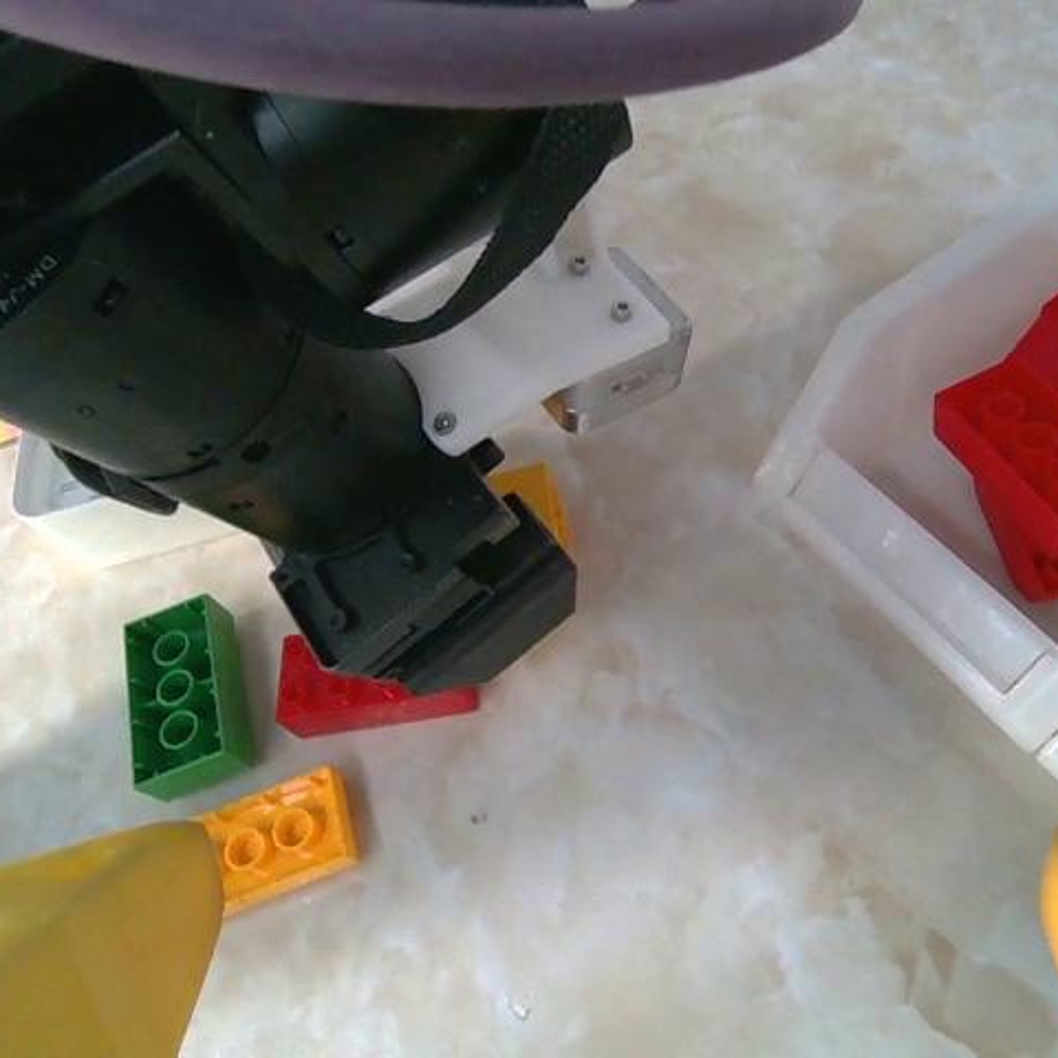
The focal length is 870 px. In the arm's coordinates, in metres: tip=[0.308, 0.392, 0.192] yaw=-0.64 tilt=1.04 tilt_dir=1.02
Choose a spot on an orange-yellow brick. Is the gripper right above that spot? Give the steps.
Orange-yellow brick: at (287, 836)
Spot straight below the gripper: (725, 1010)
Error right in the image ≈ -0.135 m
Error up in the image ≈ 0.051 m
Image right, in the arm's axes = (cos(yaw), sin(yaw)) = (cos(-0.64), sin(-0.64)) = (0.802, -0.597)
Image up, in the arm's axes = (-sin(yaw), cos(yaw)) = (0.597, 0.802)
Move = error right × image right + error up × image up = -0.135 × (0.802, -0.597) + 0.051 × (0.597, 0.802) = (-0.078, 0.121) m
Goal = tip + move = (0.308, 0.392) + (-0.078, 0.121) = (0.230, 0.513) m
Distance to move = √((-0.078)² + 0.121²) = 0.144 m
Lined up (within 0.02 m)? 0.144 ≥ 0.02, so no
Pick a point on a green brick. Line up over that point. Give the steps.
Green brick: at (190, 726)
Spot straight below the gripper: (725, 1010)
Error right in the image ≈ -0.175 m
Error up in the image ≈ 0.088 m
Image right, in the arm's axes = (cos(yaw), sin(yaw)) = (cos(-0.64), sin(-0.64)) = (0.802, -0.597)
Image up, in the arm's axes = (-sin(yaw), cos(yaw)) = (0.597, 0.802)
Move = error right × image right + error up × image up = -0.175 × (0.802, -0.597) + 0.088 × (0.597, 0.802) = (-0.088, 0.175) m
Goal = tip + move = (0.308, 0.392) + (-0.088, 0.175) = (0.220, 0.567) m
Distance to move = √((-0.088)² + 0.175²) = 0.196 m
Lined up before the move (within 0.02 m)? 0.196 ≥ 0.02, so no
